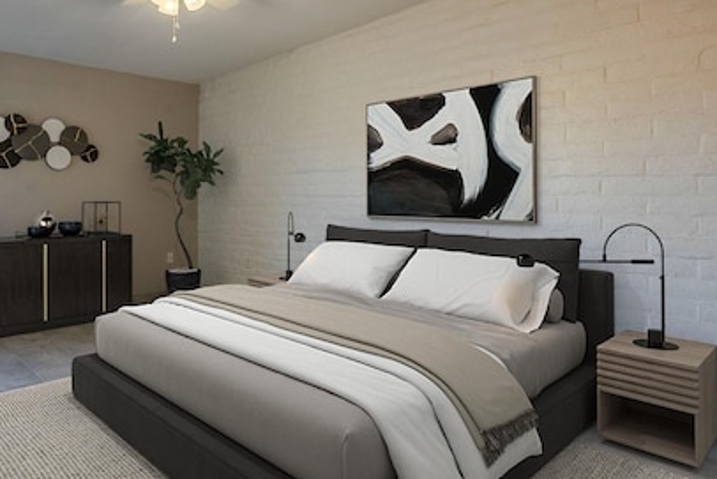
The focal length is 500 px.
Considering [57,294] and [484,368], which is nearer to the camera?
[484,368]

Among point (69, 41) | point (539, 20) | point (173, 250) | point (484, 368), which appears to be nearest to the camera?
point (484, 368)

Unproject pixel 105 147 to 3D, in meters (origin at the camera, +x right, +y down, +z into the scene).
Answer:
(-2.81, -1.01, 5.07)

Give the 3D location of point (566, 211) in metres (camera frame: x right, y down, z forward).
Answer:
(1.25, -0.20, 3.33)

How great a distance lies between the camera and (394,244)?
149 inches

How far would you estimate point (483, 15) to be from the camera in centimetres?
350

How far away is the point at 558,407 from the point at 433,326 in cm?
65

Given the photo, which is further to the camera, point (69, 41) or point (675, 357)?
point (69, 41)

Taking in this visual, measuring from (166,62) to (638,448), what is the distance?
193 inches

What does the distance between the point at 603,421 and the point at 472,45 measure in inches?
95.8

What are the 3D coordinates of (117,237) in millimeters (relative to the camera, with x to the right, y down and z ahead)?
(-2460, -15, 4753)

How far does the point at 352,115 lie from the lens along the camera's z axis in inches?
171

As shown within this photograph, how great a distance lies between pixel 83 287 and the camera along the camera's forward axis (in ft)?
14.9

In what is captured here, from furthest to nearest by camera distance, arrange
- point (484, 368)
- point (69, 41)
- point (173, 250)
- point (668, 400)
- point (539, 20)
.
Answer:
1. point (173, 250)
2. point (69, 41)
3. point (539, 20)
4. point (668, 400)
5. point (484, 368)

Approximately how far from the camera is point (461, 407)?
1.91 meters

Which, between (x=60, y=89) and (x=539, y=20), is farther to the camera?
(x=60, y=89)

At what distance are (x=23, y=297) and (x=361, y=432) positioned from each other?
3.90 m

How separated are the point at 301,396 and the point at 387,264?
176 cm

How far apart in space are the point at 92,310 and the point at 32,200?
4.17 ft

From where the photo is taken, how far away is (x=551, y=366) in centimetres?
272

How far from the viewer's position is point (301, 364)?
1.98m

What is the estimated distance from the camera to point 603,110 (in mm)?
3121

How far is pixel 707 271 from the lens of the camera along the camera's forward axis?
291 cm
